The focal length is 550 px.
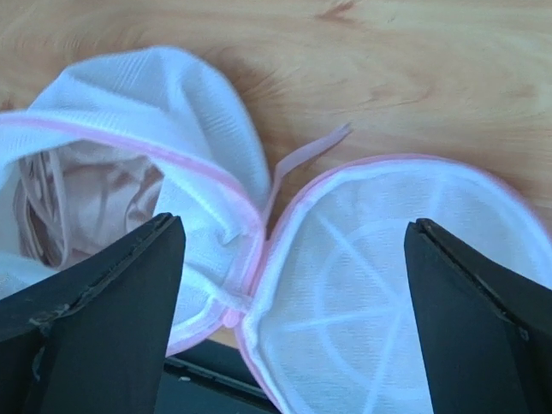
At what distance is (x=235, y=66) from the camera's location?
0.331 meters

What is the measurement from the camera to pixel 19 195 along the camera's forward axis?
12.26 inches

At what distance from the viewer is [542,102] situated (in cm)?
26.0

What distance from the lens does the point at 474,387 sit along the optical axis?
9.3cm

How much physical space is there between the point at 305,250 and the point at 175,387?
0.433 feet

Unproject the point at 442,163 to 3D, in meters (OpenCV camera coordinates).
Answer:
(0.084, -0.022, 0.272)

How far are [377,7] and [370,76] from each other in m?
0.038

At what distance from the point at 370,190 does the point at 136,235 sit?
6.80 inches

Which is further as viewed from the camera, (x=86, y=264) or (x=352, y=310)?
(x=352, y=310)

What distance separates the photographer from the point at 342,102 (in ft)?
0.994

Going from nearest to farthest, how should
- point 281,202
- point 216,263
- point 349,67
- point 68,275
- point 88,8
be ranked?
1. point 68,275
2. point 216,263
3. point 349,67
4. point 281,202
5. point 88,8

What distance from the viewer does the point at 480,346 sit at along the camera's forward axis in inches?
3.50

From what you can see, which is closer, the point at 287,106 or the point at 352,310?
the point at 352,310

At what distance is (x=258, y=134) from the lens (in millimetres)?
325

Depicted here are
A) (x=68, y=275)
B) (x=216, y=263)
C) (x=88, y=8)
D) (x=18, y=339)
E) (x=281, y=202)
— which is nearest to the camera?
(x=18, y=339)

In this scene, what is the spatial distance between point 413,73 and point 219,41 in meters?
0.123

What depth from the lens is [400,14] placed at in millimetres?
288

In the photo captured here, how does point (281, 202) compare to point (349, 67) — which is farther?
point (281, 202)

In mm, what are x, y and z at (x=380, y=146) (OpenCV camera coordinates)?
(57, -33, 295)

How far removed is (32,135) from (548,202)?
253 mm

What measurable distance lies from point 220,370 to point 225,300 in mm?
87

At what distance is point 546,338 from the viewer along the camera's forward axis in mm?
69

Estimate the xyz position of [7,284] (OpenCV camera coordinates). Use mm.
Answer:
(-142, 41, 300)
